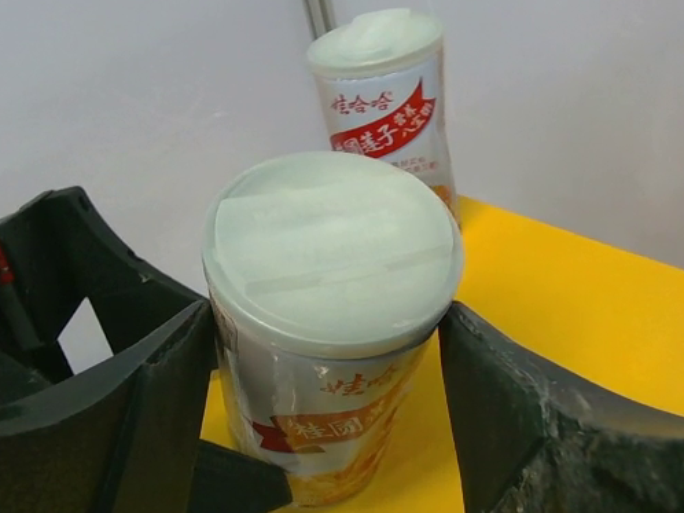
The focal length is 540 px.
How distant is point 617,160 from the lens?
0.520 meters

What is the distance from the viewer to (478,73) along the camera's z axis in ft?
1.969

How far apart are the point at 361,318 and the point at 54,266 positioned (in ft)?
0.560

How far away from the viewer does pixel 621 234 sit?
0.566 m

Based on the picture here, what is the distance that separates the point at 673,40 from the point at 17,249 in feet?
1.554

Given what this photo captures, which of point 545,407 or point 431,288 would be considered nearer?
point 545,407

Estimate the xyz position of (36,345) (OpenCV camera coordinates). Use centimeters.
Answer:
(-12.1, 3.5, 20.8)

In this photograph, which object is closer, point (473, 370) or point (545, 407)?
point (545, 407)

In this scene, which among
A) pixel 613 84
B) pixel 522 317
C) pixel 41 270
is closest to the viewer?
pixel 41 270

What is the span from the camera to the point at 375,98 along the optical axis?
0.806 ft

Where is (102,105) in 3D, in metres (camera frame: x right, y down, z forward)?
(-0.297, -0.187, 0.653)

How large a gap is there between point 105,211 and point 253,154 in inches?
8.97

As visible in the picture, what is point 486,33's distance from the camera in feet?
1.837

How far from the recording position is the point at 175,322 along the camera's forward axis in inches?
5.30

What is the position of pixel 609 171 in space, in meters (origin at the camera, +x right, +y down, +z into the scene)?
(0.265, -0.085, 0.536)

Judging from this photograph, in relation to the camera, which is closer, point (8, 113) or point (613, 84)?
point (613, 84)

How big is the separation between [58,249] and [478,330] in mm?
194

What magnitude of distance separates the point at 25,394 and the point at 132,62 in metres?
0.604

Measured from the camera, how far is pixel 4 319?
0.203m

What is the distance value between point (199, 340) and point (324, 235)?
4.2cm

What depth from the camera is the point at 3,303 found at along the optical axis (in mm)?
201

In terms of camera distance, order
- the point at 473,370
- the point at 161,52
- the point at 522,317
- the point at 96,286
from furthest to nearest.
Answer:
the point at 161,52 > the point at 522,317 > the point at 96,286 > the point at 473,370

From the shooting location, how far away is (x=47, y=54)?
59.4 centimetres
